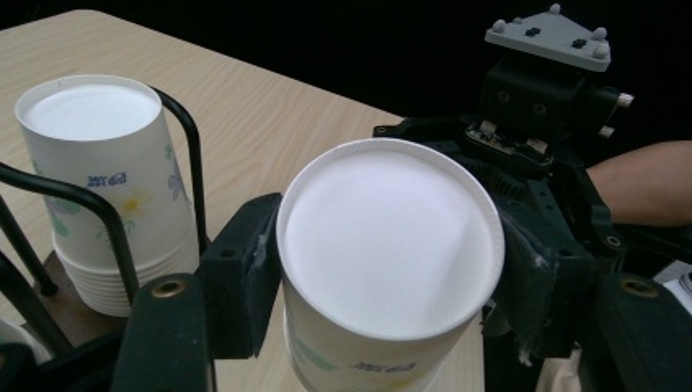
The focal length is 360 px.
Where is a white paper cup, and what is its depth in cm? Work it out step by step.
Location: (390, 239)
Opposite edges: (283, 265), (501, 265)
Size in pixels = 501 − 283 = 218 px
True size ≈ 4.8 cm
Distance = focal length × true size ÷ size in pixels = 360 × 4.8 ÷ 218 = 7.9 cm
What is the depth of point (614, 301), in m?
0.06
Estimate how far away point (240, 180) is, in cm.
34.2
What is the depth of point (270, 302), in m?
0.08
